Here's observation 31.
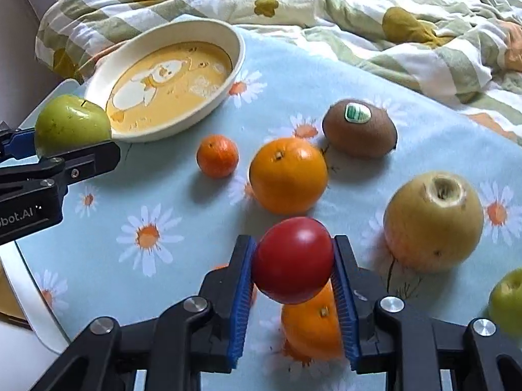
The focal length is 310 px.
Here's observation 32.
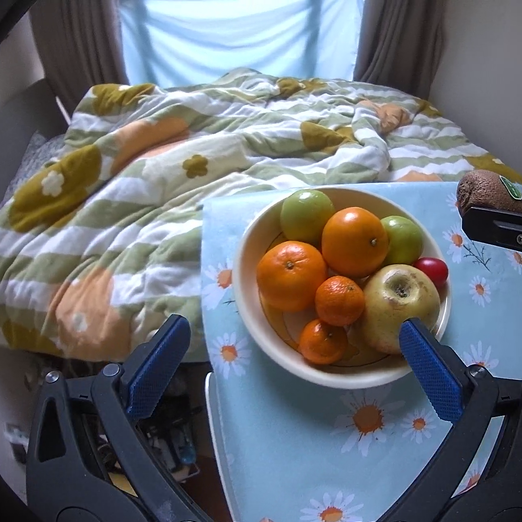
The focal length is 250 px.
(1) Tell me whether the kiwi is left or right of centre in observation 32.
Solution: right
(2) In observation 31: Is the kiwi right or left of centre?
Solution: right
